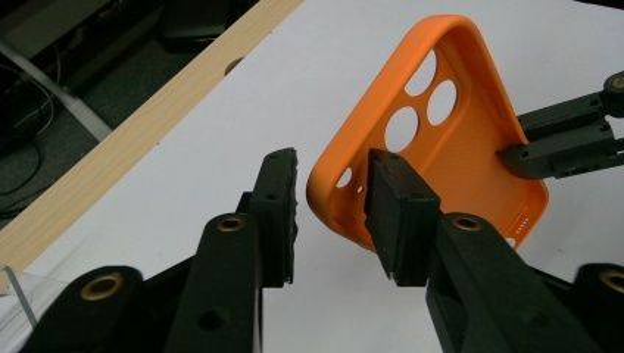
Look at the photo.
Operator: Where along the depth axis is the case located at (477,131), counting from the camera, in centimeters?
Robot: 13.7 cm
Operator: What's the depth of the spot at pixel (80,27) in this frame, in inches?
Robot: 65.5 in
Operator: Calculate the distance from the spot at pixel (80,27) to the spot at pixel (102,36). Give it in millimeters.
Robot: 118 mm
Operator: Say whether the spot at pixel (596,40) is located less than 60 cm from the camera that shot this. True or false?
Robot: True
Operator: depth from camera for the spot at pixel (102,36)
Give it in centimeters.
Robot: 167.2 cm
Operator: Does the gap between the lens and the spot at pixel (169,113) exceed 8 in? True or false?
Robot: True
